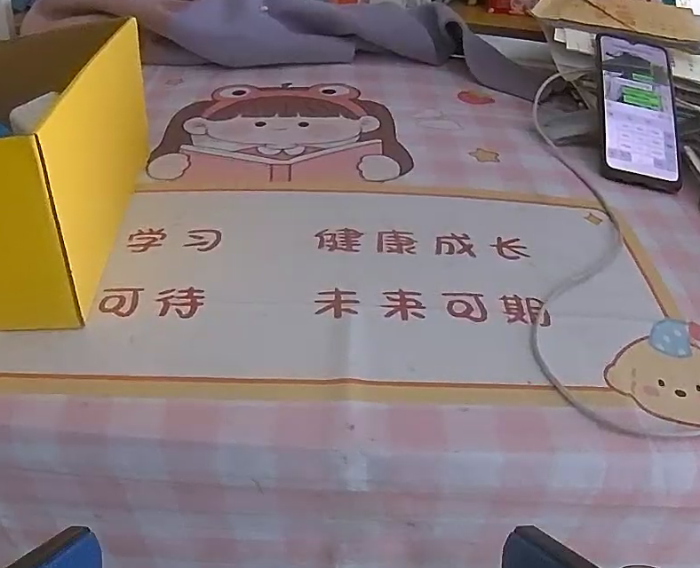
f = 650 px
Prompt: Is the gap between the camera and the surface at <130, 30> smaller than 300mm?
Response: no

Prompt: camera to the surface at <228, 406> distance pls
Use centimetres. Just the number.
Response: 30.4

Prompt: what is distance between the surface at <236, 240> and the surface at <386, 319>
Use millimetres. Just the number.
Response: 115

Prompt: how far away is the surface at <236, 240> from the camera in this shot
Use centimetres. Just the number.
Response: 41.2

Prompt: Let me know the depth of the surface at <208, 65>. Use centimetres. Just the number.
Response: 68.4

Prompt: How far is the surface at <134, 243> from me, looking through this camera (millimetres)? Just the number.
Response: 407

